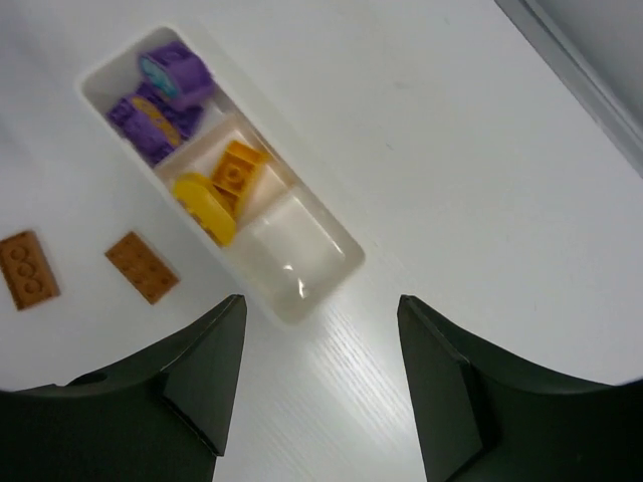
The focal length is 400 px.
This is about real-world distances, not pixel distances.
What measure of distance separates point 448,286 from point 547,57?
278mm

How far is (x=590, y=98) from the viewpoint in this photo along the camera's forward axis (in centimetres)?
42.8

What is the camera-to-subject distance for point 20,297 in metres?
0.34

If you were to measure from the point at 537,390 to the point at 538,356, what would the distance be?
384mm

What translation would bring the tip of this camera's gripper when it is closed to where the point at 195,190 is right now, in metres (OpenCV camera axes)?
(-0.097, -0.063, 0.146)

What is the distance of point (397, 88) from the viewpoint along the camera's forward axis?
40.4cm

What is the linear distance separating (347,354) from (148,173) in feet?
0.76

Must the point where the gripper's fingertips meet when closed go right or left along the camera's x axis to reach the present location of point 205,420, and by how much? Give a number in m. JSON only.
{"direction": "left", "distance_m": 0.028}

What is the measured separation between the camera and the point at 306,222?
37.6 cm

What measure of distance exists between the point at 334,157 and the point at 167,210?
0.544 ft

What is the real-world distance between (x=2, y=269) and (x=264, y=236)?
0.735 ft

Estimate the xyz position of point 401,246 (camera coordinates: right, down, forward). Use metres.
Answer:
(0.071, 0.001, 0.386)

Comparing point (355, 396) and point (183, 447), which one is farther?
point (355, 396)

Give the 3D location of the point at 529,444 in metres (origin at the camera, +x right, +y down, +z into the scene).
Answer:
(0.029, 0.029, 0.057)

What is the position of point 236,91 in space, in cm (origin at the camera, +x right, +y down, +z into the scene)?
(-9.0, -15.1, 38.5)

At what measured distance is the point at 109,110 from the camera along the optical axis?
13.09 inches

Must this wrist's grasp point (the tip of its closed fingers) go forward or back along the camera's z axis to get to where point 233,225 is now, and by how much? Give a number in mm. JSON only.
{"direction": "forward", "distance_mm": 164}

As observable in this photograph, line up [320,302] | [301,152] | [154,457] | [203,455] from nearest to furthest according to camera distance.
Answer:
[154,457] → [203,455] → [320,302] → [301,152]

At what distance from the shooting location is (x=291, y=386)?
0.36 metres

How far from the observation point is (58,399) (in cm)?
4.4

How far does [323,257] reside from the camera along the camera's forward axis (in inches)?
14.71

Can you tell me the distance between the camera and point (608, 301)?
0.40m

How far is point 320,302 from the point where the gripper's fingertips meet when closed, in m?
0.21

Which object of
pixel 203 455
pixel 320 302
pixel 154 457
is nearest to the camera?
pixel 154 457

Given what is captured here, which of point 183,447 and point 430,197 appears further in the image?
point 430,197

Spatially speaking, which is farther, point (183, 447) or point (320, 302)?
point (320, 302)

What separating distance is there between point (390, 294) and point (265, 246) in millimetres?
127
